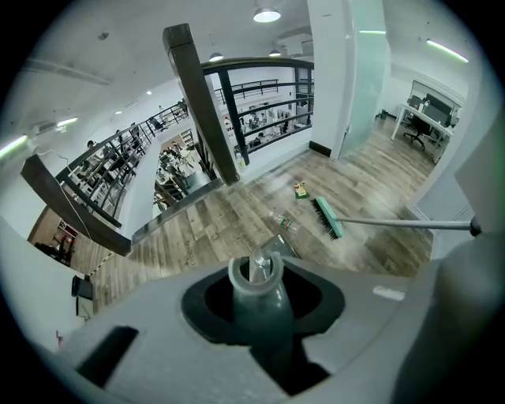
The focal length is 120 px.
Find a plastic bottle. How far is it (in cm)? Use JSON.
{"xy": [288, 225], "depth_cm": 79.7}
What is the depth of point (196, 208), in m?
1.068
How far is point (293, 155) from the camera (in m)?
1.321
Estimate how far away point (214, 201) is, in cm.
108.7
